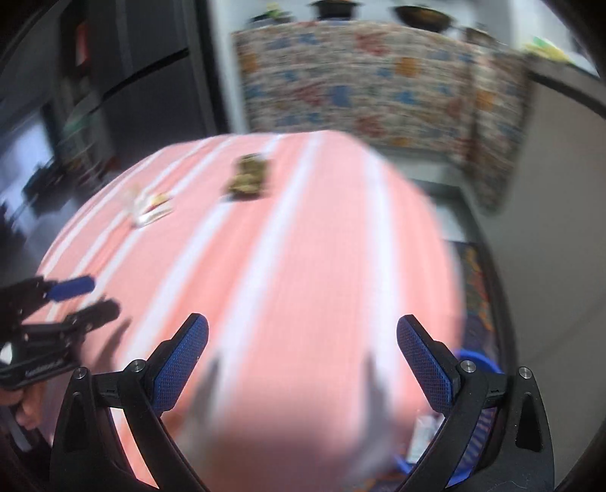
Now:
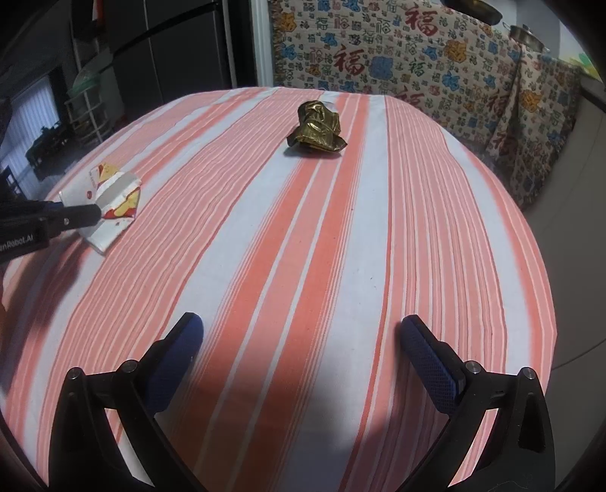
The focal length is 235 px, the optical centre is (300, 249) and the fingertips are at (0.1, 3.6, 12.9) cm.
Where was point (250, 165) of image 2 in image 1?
[202, 209]
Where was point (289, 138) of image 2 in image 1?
[231, 187]
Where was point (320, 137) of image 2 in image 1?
[253, 183]
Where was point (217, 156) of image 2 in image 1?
[183, 204]
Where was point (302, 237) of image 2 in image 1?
[227, 264]
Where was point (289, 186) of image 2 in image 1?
[225, 226]
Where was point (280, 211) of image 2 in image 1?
[214, 247]
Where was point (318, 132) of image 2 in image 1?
[248, 181]
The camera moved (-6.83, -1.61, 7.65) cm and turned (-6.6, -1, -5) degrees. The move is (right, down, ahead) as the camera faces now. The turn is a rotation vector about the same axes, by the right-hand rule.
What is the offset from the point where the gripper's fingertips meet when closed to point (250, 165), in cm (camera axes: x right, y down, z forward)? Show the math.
Match in image 1: (202, 209)
Lens distortion: too large to triangulate
Depth by eye ≈ 19.6 cm
Right of the camera ≈ -4.4 cm
Down from the camera ≈ -7.5 cm
Offset = (right, down, depth) - fingertips = (-4.4, -7.5, 19.6) - (0.1, 3.6, 12.9) = (-4.5, -11.1, 6.7) cm
Between the fingers? no
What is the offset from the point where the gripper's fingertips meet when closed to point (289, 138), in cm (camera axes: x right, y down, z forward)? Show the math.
Match in image 1: (231, 187)
Lens distortion: too large to triangulate
Depth by eye ≈ 20.0 cm
Right of the camera ≈ -1.0 cm
Down from the camera ≈ -10.3 cm
Offset = (right, down, depth) - fingertips = (-1.0, -10.3, 20.0) - (0.1, 3.6, 12.9) = (-1.1, -13.9, 7.1) cm
Between the fingers? no
